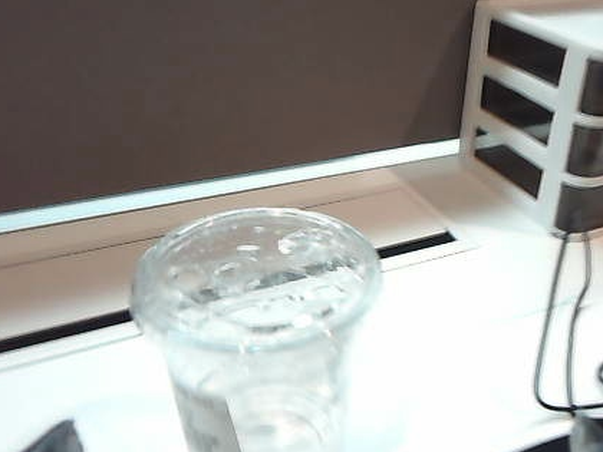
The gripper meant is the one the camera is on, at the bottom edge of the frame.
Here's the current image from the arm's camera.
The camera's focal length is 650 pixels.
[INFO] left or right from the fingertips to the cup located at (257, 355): Left
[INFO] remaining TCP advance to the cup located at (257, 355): 10.2 cm
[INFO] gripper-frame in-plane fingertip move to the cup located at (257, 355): Left by 3.6 cm, then down by 8.1 cm
